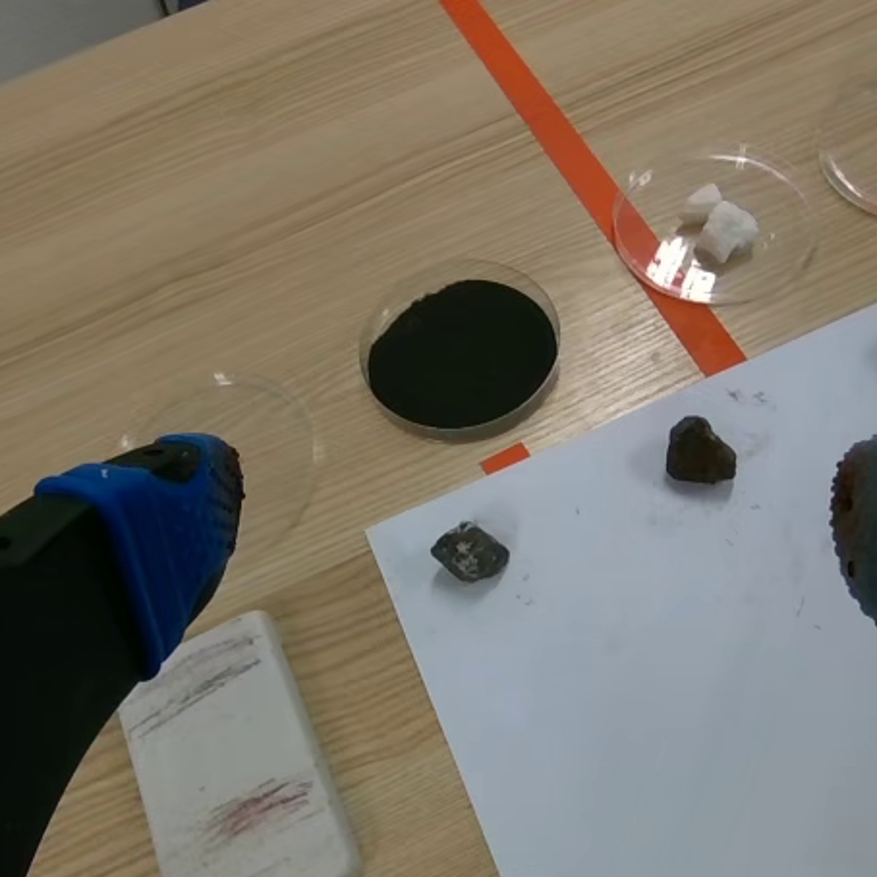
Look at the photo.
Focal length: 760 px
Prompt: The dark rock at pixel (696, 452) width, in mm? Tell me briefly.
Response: The dark rock at pixel (696, 452) is roughly 23 mm across.

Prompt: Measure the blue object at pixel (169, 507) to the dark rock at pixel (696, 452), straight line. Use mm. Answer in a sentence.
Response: distance from the blue object at pixel (169, 507) to the dark rock at pixel (696, 452) is roughly 229 mm

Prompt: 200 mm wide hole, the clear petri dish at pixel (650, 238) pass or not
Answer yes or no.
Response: Yes

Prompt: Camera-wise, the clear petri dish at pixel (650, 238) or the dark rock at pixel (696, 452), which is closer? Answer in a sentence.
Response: Between the clear petri dish at pixel (650, 238) and the dark rock at pixel (696, 452), the one more in the foreground is the dark rock.

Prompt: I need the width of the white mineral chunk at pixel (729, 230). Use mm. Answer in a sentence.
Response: A grasp on the white mineral chunk at pixel (729, 230) requires a jaw opening of about 22 mm.

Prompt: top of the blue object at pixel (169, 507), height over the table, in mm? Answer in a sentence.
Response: Measured up from the table, the highest point of the blue object at pixel (169, 507) is at 209 mm.

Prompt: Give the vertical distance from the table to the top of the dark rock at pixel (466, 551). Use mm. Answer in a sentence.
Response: Measured up from the table, the highest point of the dark rock at pixel (466, 551) is at 23 mm.

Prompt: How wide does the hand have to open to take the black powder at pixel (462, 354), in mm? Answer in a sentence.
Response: The true width of the black powder at pixel (462, 354) is 80 mm.

